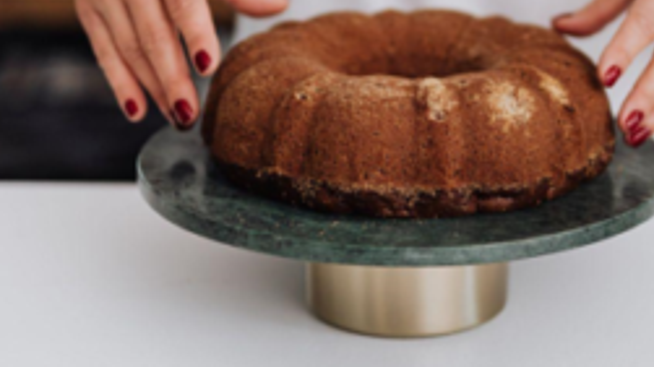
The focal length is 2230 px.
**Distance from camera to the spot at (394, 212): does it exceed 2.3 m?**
No.

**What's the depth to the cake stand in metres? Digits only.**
1.19

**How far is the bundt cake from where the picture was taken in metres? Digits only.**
1.26

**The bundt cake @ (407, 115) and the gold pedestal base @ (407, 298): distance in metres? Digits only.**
0.11

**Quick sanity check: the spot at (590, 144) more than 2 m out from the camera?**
No.

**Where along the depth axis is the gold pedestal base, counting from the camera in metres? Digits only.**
1.29

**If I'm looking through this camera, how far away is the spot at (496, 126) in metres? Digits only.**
1.27

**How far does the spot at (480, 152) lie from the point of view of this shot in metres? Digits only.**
1.26

